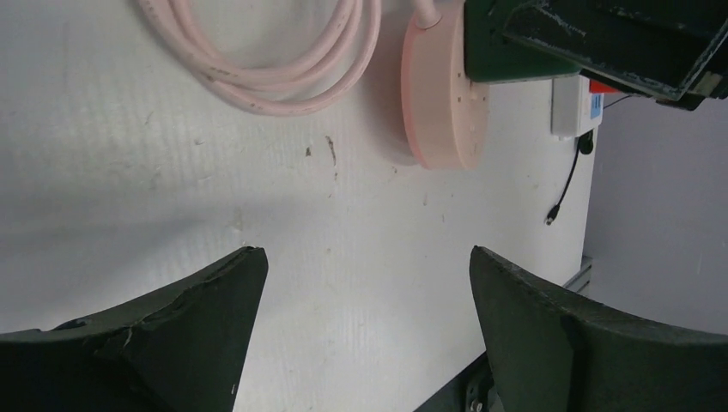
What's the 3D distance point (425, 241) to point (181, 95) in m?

0.195

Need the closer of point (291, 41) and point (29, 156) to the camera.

point (29, 156)

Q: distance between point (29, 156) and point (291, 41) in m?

0.118

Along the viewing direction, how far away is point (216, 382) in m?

0.105

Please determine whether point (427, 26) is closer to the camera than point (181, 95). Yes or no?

No.

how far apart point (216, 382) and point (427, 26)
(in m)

0.189

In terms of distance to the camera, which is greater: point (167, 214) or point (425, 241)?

point (425, 241)

